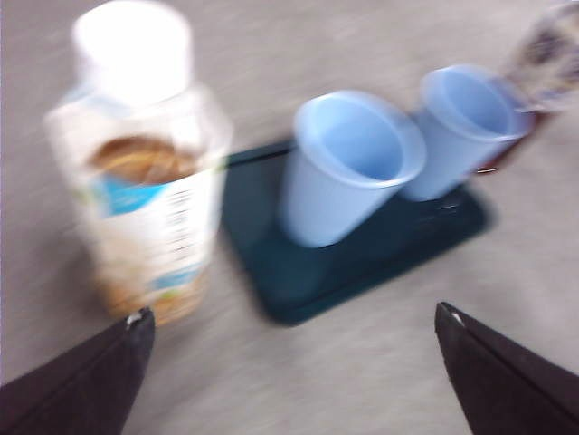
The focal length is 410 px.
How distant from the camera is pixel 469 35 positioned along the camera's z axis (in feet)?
2.093

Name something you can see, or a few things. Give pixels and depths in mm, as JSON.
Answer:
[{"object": "pale bottle", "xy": [145, 181], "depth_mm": 152}, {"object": "tray", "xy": [344, 264], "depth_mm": 353}]

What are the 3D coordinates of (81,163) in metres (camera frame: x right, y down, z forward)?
(-0.076, -0.020, 0.146)

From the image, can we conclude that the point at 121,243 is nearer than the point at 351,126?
Yes

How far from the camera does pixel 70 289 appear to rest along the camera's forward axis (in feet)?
0.944

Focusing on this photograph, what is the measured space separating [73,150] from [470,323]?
13.9 cm

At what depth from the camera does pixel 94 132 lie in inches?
5.69

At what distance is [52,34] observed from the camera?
407 millimetres

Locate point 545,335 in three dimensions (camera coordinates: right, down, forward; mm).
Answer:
(224, 105, 370)

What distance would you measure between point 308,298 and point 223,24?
1.158 feet

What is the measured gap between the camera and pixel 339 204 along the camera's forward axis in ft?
0.943

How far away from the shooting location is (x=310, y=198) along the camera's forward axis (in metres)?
0.296

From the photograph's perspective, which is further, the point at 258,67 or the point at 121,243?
the point at 258,67

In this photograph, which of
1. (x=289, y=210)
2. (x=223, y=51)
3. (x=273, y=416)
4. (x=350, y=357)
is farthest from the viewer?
(x=223, y=51)

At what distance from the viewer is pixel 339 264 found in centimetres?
35.2

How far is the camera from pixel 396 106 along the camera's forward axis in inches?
19.52

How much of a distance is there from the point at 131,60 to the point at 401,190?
33.2cm

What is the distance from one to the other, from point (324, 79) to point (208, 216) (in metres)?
0.338
